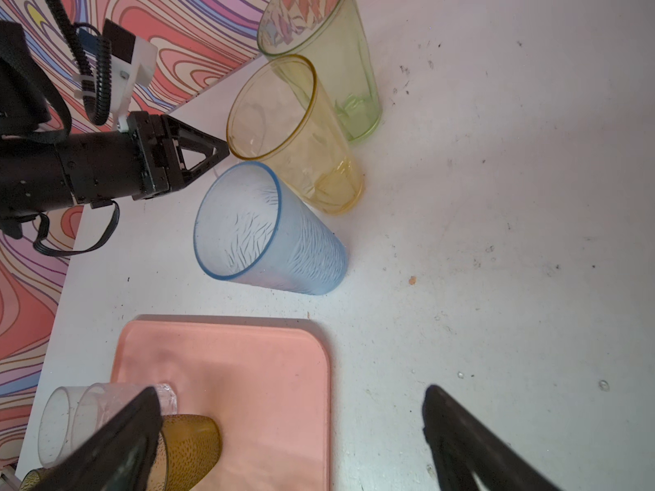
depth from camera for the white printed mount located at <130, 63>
It's roughly 0.227 meters from the lens.

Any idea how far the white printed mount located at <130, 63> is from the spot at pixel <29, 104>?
~0.095 meters

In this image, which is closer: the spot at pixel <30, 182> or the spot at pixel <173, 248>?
The spot at pixel <30, 182>.

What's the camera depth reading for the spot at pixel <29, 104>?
About 0.162 meters.

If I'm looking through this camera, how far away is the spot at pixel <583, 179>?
The spot at pixel <583, 179> sits about 0.235 meters away.

